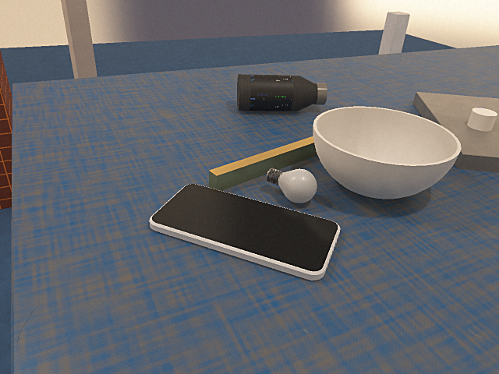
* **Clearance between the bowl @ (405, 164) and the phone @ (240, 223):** 4 cm
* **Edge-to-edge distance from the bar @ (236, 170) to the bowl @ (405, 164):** 2 cm
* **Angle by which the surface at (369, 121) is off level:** 73 deg
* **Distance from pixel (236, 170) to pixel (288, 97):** 20 cm
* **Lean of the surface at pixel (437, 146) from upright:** 17 deg
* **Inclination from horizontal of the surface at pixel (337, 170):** 67 deg
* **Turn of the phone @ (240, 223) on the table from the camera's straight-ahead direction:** 69 deg
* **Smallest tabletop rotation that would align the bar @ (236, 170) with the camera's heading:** 49 deg
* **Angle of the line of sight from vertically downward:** 59 deg
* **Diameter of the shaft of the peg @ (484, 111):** 3 cm
